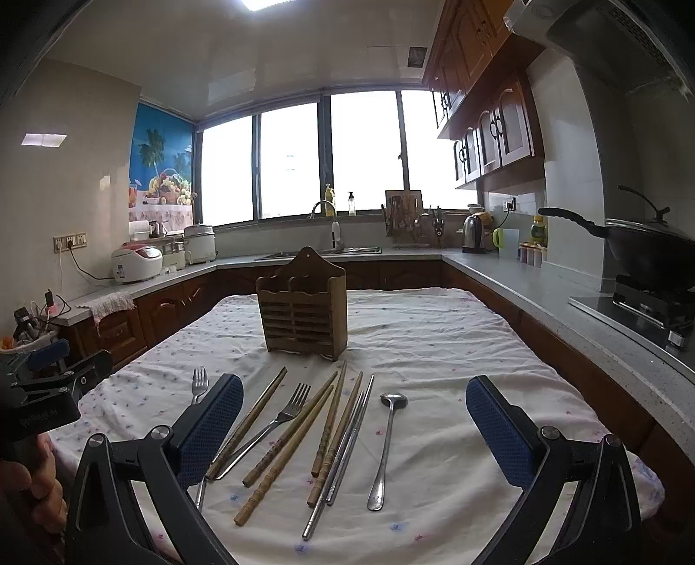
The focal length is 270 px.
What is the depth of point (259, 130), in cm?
201.8
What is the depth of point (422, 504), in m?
0.165
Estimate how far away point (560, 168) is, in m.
0.650
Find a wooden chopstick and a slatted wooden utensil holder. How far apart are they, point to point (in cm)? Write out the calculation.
Wooden chopstick: at (254, 473), depth ~ 20.0 cm
Slatted wooden utensil holder: at (302, 303), depth ~ 43.0 cm
Gap in the image plane ~ 15.8 cm
Depth gap = 43.0 - 20.0 = 23.0 cm
Total distance = sqrt(gap in the image plane**2 + depth gap**2) = sqrt(15.8**2 + 23.0**2) = 27.9 cm
